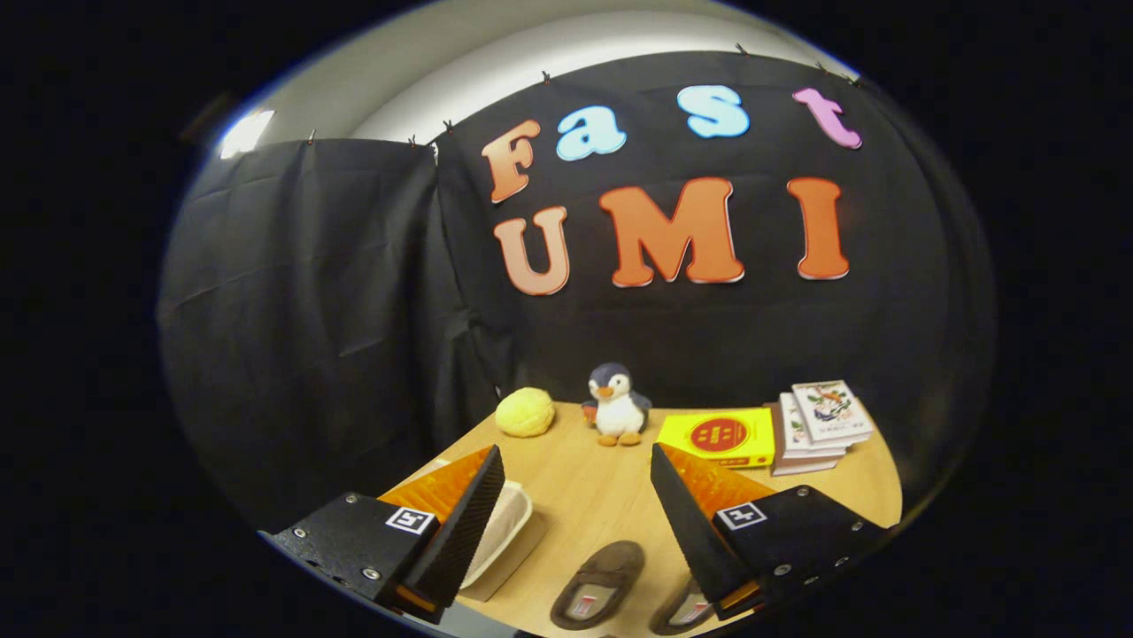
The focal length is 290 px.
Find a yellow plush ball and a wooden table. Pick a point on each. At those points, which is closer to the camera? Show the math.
Yellow plush ball: pixel (524, 412), depth: about 73.1 cm
Wooden table: pixel (594, 483), depth: about 54.3 cm
Depths: 54.3 < 73.1
Closer: wooden table
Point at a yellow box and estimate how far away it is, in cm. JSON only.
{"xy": [719, 435], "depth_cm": 54.3}
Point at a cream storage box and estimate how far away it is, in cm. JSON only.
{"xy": [500, 532], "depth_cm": 29.6}
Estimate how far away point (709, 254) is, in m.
0.690
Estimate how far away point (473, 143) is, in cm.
94.5
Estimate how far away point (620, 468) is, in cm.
57.7
